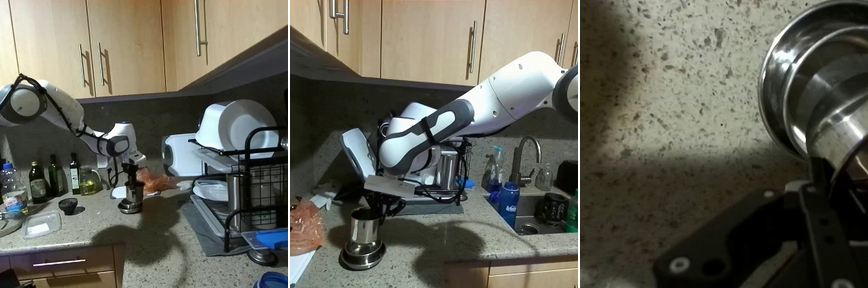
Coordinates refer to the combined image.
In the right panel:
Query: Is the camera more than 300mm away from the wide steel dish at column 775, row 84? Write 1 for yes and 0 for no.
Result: 0
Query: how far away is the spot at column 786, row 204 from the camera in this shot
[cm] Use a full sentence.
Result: From the lens, the spot at column 786, row 204 is about 12cm away.
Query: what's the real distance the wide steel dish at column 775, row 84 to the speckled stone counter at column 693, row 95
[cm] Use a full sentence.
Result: From the wide steel dish at column 775, row 84 to the speckled stone counter at column 693, row 95 it is 7cm.
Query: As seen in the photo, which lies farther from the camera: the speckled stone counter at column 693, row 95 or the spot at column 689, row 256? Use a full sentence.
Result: Seen from the camera, of the speckled stone counter at column 693, row 95 and the spot at column 689, row 256 the further one is the speckled stone counter at column 693, row 95.
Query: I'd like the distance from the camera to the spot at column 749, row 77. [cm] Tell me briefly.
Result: The depth of the spot at column 749, row 77 is 24cm.
